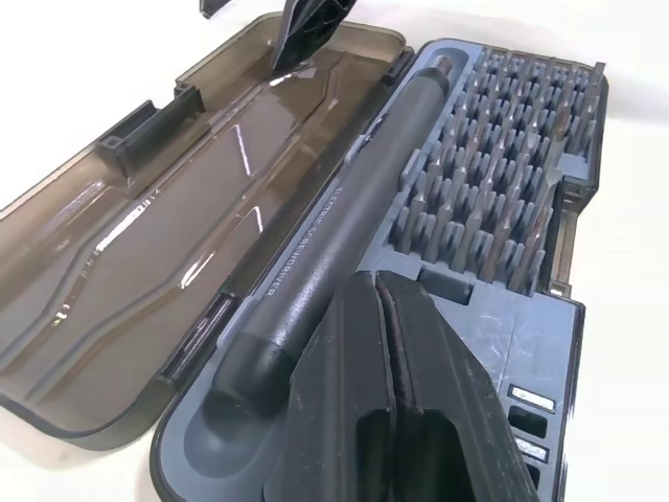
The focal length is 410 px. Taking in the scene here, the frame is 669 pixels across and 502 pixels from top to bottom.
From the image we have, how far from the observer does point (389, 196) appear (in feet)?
0.448

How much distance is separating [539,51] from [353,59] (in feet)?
0.294

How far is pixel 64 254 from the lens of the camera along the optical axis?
0.129 meters

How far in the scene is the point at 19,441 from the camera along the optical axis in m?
0.095

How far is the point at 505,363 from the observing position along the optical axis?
3.41 inches

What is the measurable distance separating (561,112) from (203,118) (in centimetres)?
13.3

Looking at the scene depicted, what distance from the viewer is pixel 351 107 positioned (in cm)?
16.4

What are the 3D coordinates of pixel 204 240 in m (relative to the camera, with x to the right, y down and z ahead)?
(-0.039, -0.004, 0.128)

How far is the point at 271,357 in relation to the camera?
9.7 cm

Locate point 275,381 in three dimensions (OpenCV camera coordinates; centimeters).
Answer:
(-1.2, 2.9, 9.2)

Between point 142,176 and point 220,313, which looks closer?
point 220,313

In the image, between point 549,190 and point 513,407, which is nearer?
point 513,407

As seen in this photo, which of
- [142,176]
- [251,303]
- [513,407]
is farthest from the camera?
[142,176]

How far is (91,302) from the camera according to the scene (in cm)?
11.7

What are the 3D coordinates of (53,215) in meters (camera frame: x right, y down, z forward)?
(-0.094, -0.012, 0.139)

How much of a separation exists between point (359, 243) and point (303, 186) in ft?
0.094

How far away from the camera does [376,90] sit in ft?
0.505

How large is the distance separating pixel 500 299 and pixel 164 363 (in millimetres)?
82

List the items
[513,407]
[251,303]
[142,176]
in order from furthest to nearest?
[142,176] > [251,303] > [513,407]

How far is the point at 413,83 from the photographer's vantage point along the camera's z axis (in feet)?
0.466

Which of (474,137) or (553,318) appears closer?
(553,318)

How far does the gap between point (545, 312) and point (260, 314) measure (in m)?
0.070

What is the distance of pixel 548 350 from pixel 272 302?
0.068 m
